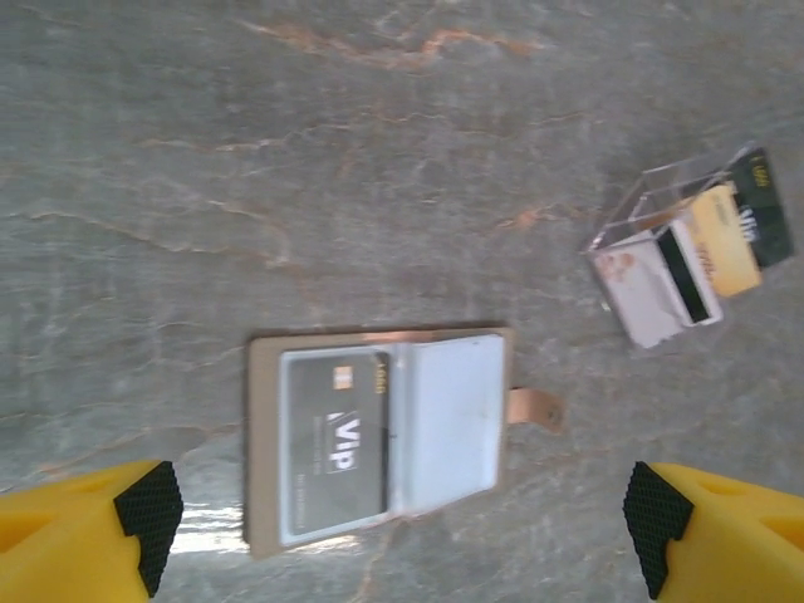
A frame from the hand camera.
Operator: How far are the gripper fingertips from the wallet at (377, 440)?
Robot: 16.5 cm.
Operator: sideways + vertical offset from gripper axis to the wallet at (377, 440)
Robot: 1.3 cm left / 10.2 cm down.
